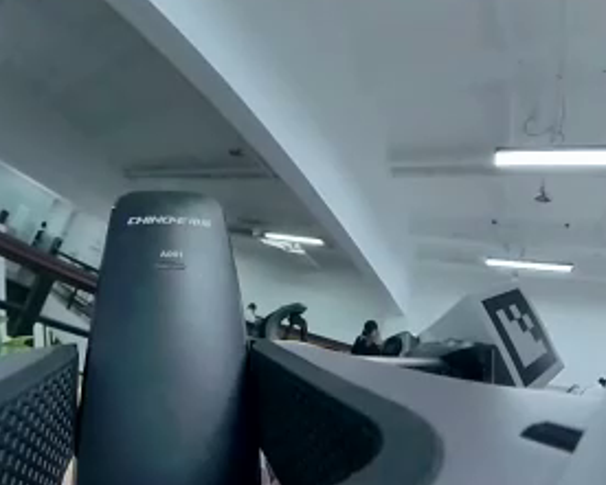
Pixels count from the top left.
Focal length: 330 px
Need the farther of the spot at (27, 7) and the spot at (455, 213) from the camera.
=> The spot at (455, 213).
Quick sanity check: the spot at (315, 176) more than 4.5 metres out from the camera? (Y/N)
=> N.
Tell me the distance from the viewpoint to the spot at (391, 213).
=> 4.81 metres.
